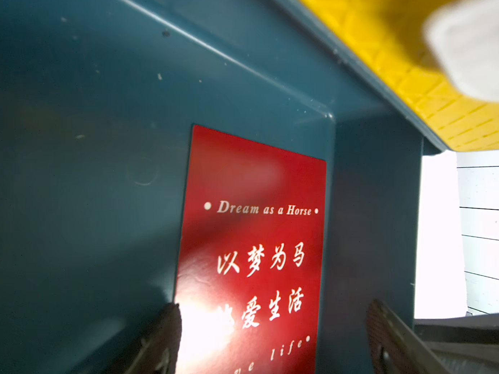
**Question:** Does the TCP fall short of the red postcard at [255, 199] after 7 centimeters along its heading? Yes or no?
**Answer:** No

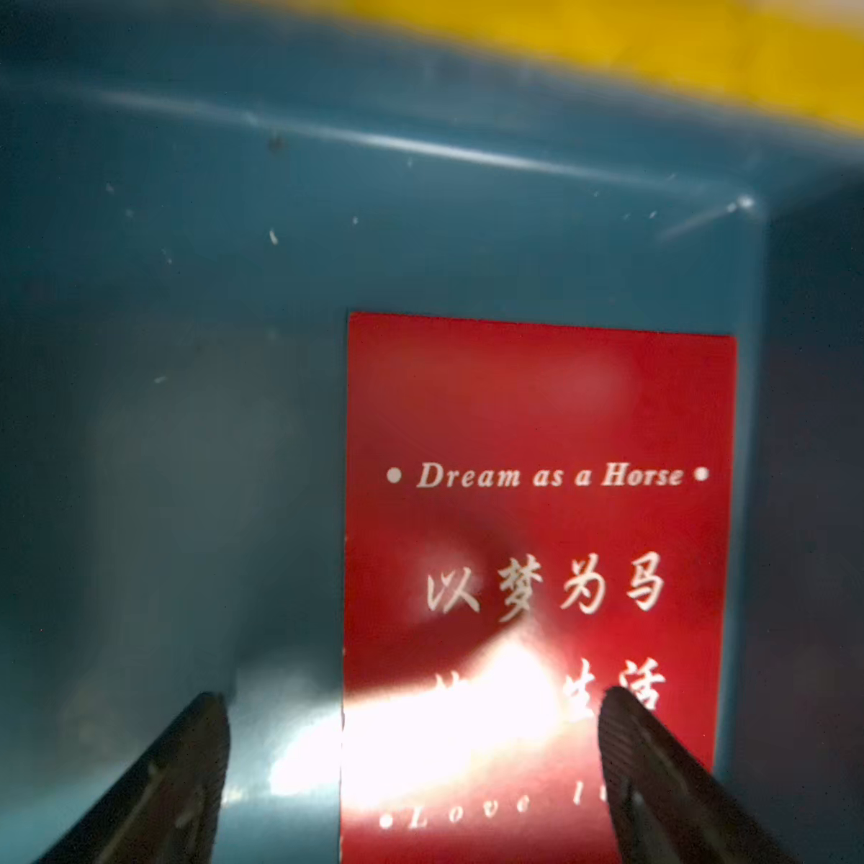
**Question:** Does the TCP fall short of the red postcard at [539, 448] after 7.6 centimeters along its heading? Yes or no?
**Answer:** No

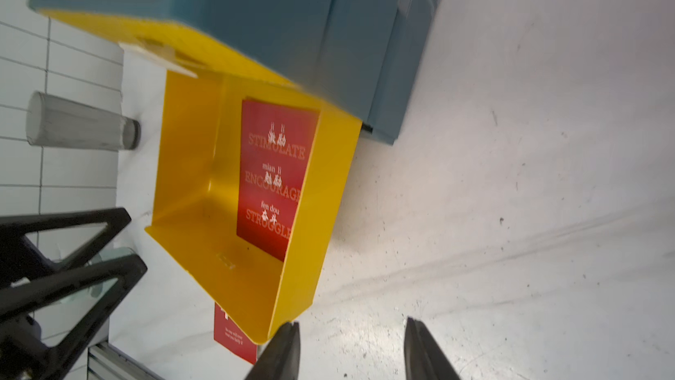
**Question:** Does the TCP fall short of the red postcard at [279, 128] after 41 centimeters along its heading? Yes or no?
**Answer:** No

